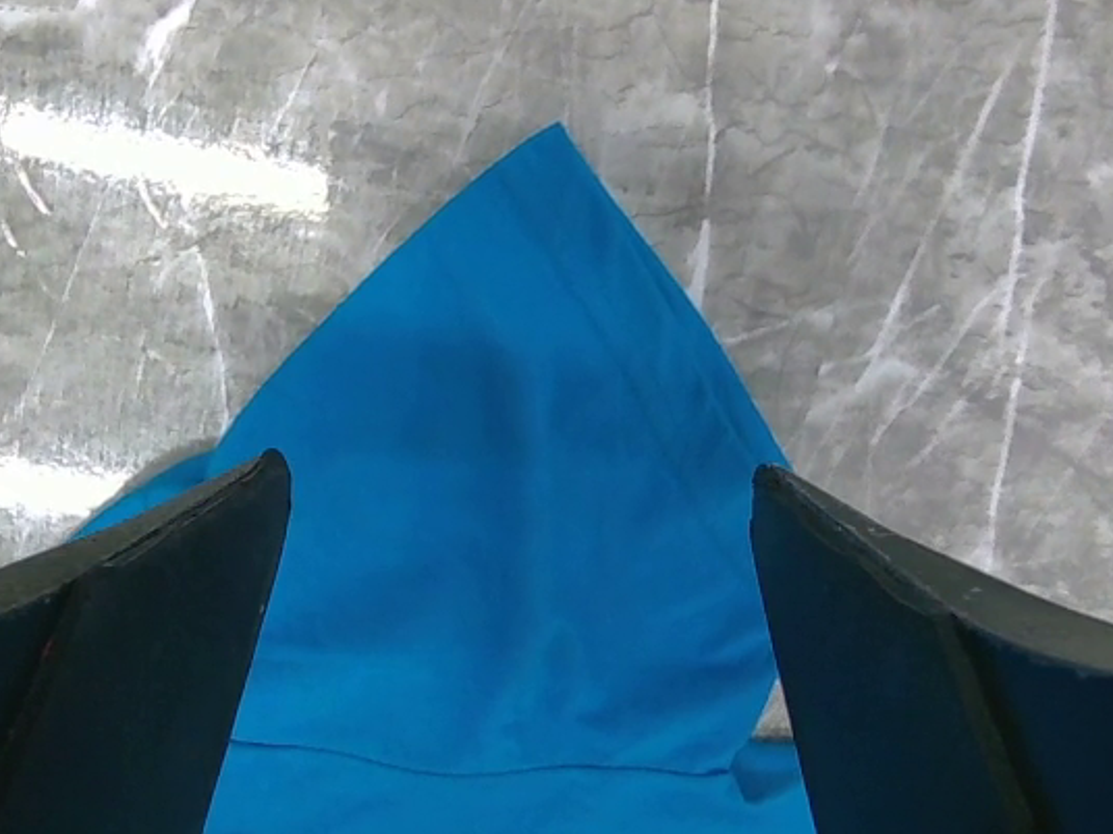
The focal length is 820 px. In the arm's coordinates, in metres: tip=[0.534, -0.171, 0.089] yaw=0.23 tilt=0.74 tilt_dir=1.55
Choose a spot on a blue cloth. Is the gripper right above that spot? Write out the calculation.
Blue cloth: pixel (513, 669)
Spot straight below the gripper: (470, 406)
Offset right in the picture ≈ 0.013 m
Offset up in the picture ≈ -0.077 m
Picture right, in the arm's axes = (cos(yaw), sin(yaw)) = (cos(0.23), sin(0.23)) = (0.974, 0.228)
Picture up, in the arm's axes = (-sin(yaw), cos(yaw)) = (-0.228, 0.974)
Move = offset right · picture right + offset up · picture up = 0.013 · (0.974, 0.228) + (-0.077) · (-0.228, 0.974) = (0.030, -0.072) m
Target = tip + move = (0.534, -0.171) + (0.030, -0.072) = (0.564, -0.243) m
Length of the move = √(0.030² + (-0.072)²) = 0.078 m
Lined up (within 0.02 m)? 0.078 ≥ 0.02, so no
